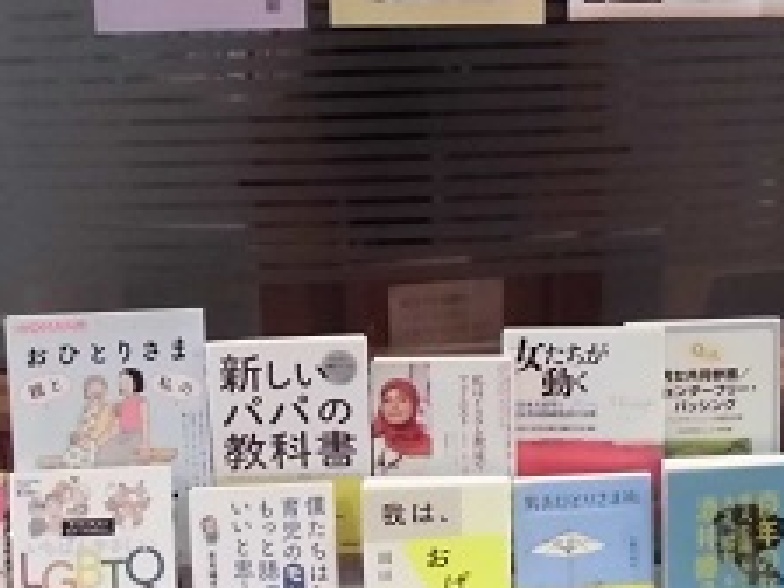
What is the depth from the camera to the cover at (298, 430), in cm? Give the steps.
Edges: (343, 335), (343, 552)
True size across the view ≈ 20.7 cm
Size in the image = 552 - 335 = 217 px
Focal length ≈ 1310 px
Depth = focal length · true size / size in the image = 1310 · 20.7 / 217 = 125.0 cm
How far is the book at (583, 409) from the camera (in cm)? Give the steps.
Edges: (512, 399), (665, 399)
True size across the view ≈ 14.3 cm
Size in the image = 665 - 512 = 153 px
Depth = focal length · true size / size in the image = 1310 · 14.3 / 153 = 122.4 cm
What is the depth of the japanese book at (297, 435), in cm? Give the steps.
Edges: (342, 334), (342, 552)
True size across the view ≈ 20.7 cm
Size in the image = 552 - 334 = 218 px
Depth = focal length · true size / size in the image = 1310 · 20.7 / 218 = 124.4 cm
